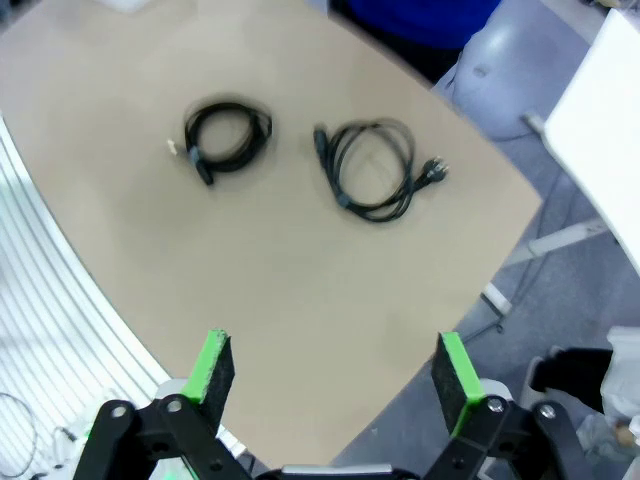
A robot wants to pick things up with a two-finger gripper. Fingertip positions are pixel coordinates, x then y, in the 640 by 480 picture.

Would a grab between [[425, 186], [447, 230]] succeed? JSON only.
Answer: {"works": false, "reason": "finger_hits_object"}

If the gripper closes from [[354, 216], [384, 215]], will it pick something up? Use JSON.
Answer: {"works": false, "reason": "too_narrow"}

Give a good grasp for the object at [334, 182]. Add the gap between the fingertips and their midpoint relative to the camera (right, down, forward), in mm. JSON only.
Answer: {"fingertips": [[395, 176], [425, 196]], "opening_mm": 53, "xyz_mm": [130, -88, 512]}

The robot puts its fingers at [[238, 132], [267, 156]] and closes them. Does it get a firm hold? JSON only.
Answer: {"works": true}

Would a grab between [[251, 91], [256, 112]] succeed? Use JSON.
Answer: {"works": false, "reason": "finger_hits_object"}

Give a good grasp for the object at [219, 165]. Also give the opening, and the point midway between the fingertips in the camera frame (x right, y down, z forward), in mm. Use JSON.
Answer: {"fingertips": [[239, 130], [277, 122]], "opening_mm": 59, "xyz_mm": [-92, -178, 509]}

